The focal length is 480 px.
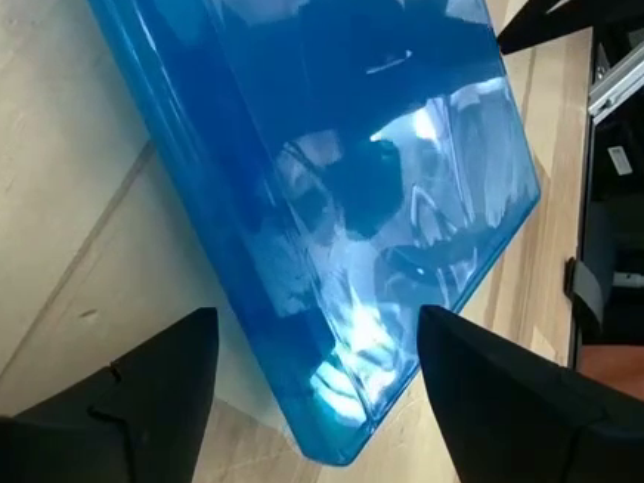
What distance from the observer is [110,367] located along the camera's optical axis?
71mm

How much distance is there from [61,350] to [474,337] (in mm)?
78

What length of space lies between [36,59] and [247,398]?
9.1 centimetres

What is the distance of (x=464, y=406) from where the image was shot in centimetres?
8.6

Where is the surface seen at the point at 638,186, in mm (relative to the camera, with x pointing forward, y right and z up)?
(592, 369, 64)

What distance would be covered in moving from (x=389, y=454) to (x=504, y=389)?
0.10 m

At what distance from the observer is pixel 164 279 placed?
0.351 ft

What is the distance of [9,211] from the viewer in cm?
8.5

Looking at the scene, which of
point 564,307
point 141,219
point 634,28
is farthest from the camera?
point 634,28

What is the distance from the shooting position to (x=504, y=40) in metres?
0.21

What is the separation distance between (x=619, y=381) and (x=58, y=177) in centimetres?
201.6

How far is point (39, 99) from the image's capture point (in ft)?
0.30

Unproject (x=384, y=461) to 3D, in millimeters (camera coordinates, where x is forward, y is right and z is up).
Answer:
(158, 20, -72)

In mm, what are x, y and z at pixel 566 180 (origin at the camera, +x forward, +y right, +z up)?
(340, 165, 41)

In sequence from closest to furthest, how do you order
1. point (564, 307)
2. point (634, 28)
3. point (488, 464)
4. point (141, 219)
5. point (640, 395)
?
point (488, 464)
point (141, 219)
point (564, 307)
point (634, 28)
point (640, 395)

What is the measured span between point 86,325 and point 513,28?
200 millimetres

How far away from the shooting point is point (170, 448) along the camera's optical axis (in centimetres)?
7.2

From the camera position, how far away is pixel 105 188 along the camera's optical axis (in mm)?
99

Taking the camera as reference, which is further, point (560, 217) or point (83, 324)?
point (560, 217)

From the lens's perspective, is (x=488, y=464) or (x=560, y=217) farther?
(x=560, y=217)

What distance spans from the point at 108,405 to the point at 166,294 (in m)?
0.05

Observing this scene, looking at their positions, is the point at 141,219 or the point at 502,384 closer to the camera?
the point at 502,384

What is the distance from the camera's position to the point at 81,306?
9.3 cm
